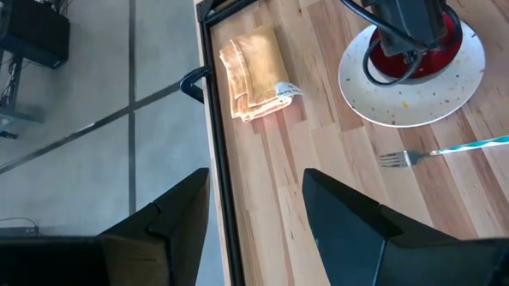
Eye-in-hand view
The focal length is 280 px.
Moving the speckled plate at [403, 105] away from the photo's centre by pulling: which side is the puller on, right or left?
right
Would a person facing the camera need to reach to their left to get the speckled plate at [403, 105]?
yes
